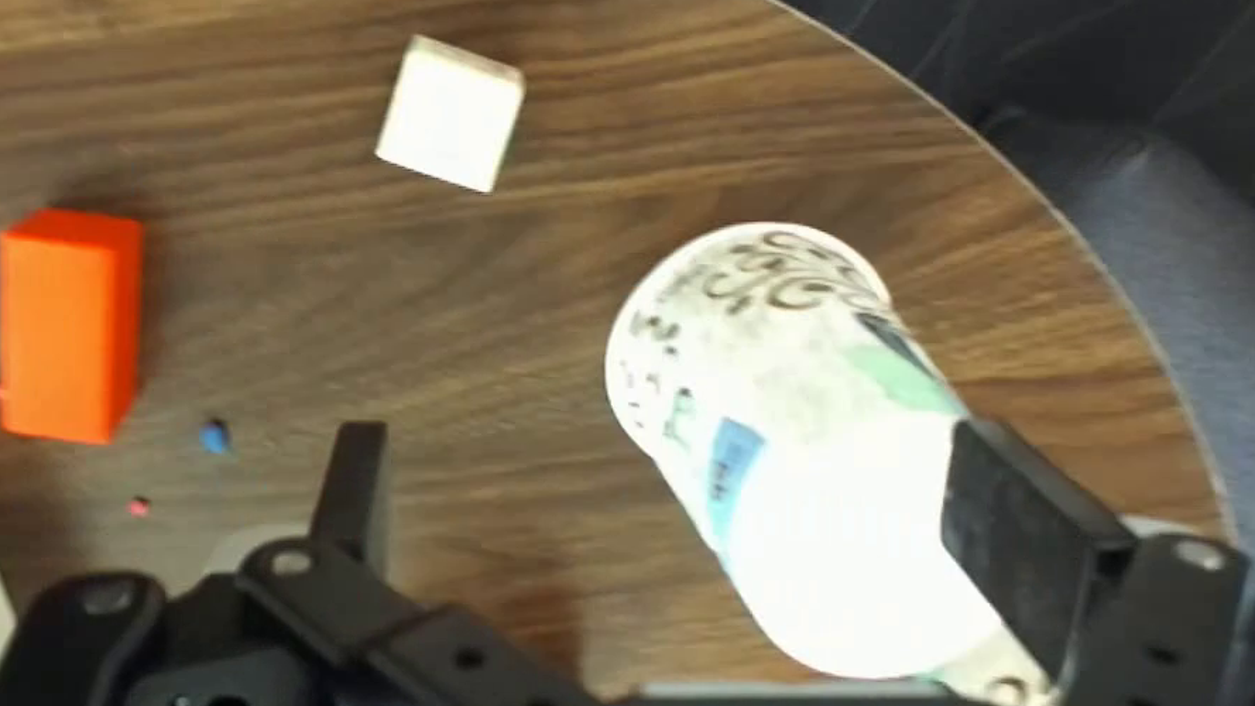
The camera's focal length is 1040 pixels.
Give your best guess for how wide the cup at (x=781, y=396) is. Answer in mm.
66 millimeters
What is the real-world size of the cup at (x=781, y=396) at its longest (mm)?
134 millimeters
